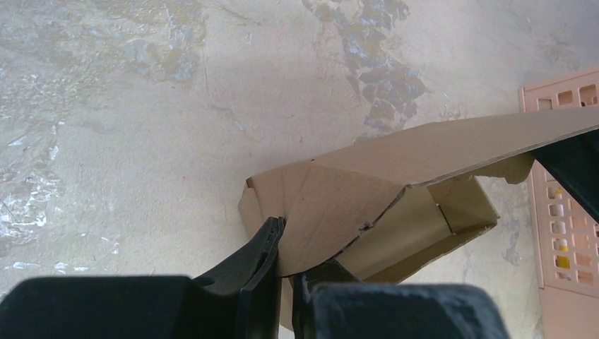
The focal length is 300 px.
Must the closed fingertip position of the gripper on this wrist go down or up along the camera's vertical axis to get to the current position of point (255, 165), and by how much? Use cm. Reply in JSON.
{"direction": "up", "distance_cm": 3.0}

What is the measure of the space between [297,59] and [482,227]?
23.0cm

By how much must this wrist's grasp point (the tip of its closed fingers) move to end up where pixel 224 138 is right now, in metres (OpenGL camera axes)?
(-0.053, 0.051, -0.085)

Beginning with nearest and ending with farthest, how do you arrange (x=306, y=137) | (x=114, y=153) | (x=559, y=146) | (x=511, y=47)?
(x=559, y=146), (x=114, y=153), (x=306, y=137), (x=511, y=47)

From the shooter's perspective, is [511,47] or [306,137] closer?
[306,137]

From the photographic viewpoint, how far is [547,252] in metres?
0.372

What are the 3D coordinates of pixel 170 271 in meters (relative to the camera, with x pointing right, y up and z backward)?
(-0.094, -0.070, -0.212)

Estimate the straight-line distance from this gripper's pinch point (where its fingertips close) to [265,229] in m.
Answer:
0.030

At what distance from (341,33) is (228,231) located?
8.07 inches

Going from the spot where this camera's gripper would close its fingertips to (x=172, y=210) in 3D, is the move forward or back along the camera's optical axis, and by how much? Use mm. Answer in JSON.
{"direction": "forward", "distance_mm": 67}

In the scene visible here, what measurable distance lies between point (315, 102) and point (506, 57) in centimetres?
28.9

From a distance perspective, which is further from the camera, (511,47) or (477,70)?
(511,47)

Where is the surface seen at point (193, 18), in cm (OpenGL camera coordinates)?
(-8.4, 11.7, -22.9)

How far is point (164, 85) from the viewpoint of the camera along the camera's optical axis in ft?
0.716

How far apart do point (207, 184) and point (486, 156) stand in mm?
180

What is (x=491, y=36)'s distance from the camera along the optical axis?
1.229 feet

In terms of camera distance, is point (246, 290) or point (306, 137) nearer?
point (246, 290)

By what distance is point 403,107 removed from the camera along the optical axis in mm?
309

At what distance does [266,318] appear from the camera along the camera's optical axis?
0.080 meters

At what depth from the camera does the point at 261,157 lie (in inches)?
9.59

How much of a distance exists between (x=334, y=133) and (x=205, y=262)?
5.93 inches

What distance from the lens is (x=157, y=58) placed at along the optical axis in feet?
0.713

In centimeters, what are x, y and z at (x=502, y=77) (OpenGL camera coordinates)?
(25.0, 12.0, -37.9)

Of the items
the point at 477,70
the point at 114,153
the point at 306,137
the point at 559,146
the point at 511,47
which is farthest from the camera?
the point at 511,47

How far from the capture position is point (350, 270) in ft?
0.846

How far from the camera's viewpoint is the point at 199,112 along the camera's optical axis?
0.227 meters

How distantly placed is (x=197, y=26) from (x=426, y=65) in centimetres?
23.4
